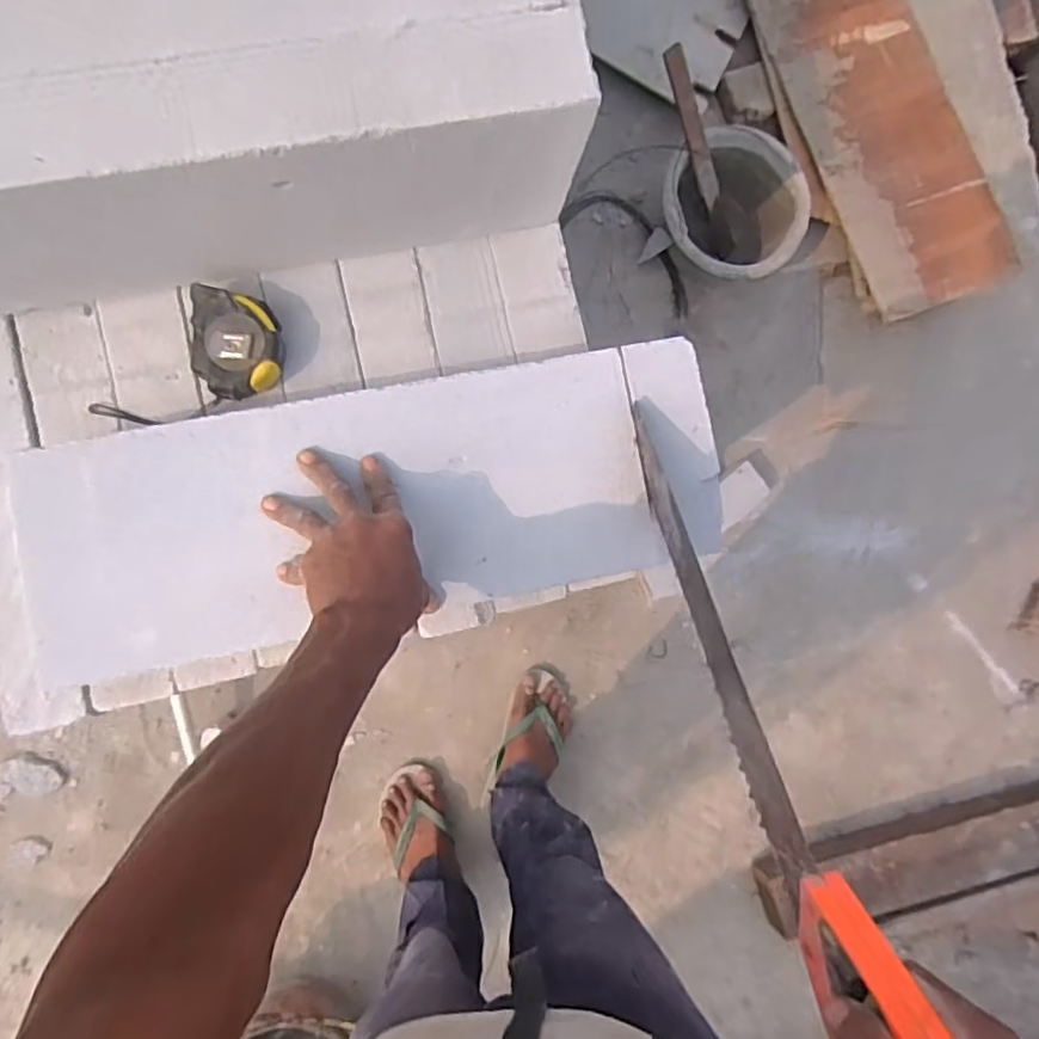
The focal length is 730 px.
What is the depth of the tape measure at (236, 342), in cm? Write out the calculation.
Endpoints: (232, 291), (232, 401)
True size ~ 10.1 cm
Size in pixels = 401 - 291 = 110 px
Depth = focal length * true size / size in pixels = 730 * 10.1 / 110 = 67.0 cm
